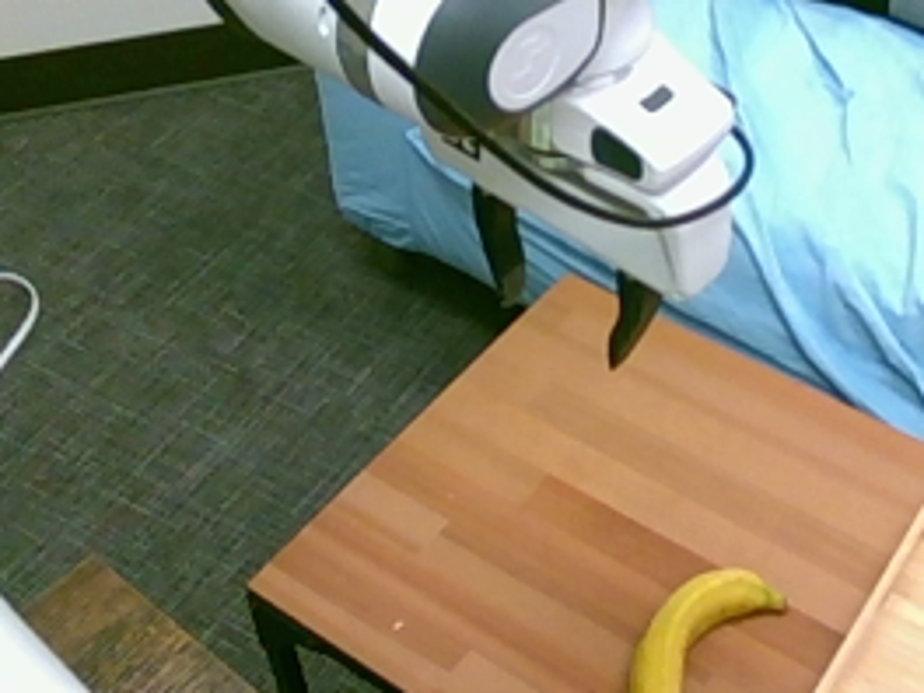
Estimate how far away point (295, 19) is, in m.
0.643
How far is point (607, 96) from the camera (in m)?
0.708
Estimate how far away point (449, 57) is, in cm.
59.7
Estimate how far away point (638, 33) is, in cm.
70.1
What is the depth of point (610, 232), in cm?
77.9
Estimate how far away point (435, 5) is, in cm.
59.4
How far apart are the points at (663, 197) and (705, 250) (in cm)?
4.5
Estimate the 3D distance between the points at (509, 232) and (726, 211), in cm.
16.3
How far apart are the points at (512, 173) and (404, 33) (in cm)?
21.2
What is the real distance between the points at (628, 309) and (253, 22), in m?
0.276
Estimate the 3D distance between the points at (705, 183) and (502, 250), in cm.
18.6
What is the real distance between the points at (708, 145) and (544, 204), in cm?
12.4
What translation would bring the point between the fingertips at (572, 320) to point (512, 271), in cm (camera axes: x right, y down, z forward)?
-3.8, -3.0, -0.8
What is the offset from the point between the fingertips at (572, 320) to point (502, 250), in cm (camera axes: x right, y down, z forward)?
-4.4, -4.3, -1.4
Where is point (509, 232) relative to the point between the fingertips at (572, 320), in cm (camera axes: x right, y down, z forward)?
-3.9, -5.2, -3.0
